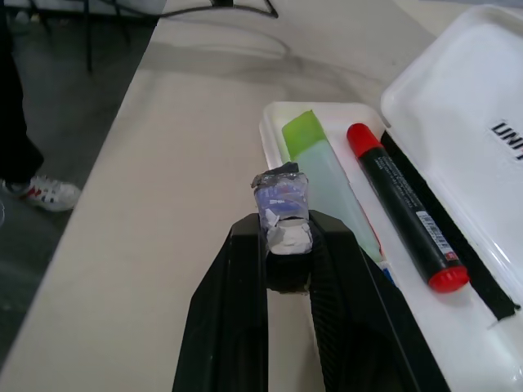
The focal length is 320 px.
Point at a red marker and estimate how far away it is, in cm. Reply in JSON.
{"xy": [440, 267], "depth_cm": 15.5}
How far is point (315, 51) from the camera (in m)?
0.35
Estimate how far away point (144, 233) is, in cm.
17.4
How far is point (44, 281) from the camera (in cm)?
15.1
